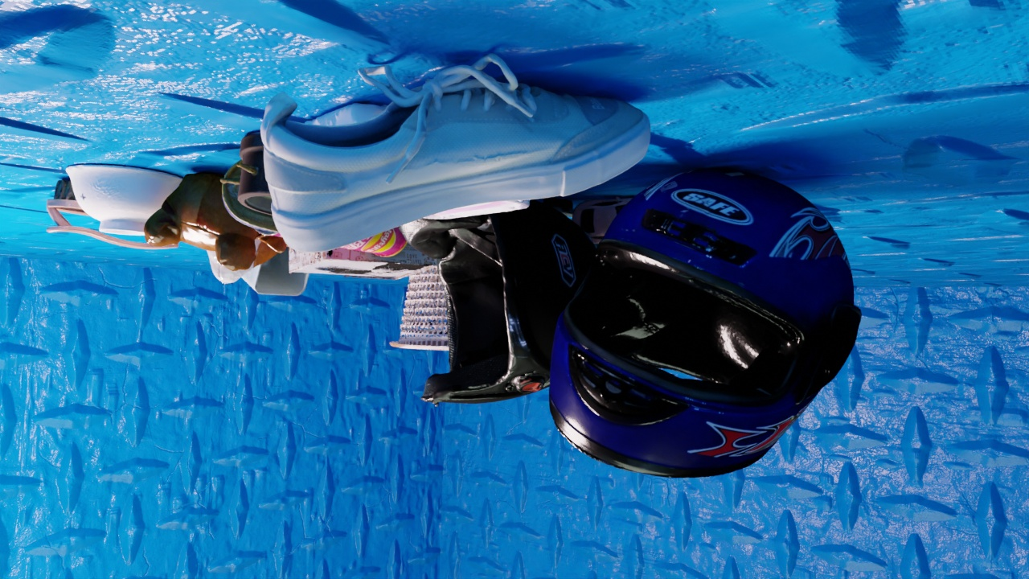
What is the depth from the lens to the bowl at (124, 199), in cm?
81.3
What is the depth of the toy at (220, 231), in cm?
85.0
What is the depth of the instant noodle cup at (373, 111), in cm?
57.5
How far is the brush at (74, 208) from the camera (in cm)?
88.5
